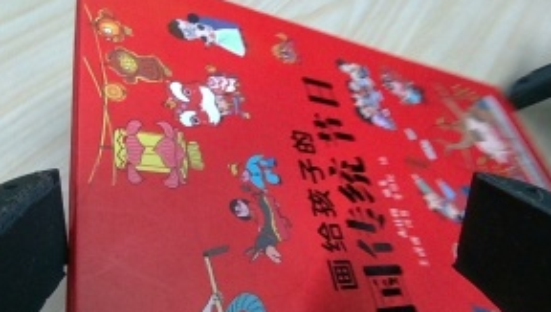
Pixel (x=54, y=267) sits 75 millimeters from the camera.
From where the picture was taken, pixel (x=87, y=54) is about 106 millimeters away.
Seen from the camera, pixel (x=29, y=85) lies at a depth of 196 millimeters.
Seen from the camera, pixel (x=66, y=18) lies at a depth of 226 millimeters.
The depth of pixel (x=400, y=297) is 114 millimeters.
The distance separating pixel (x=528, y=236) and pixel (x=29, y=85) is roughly 211 millimeters.
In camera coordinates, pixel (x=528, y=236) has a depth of 77 millimeters.
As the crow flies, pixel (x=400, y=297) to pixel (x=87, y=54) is 105 millimeters.
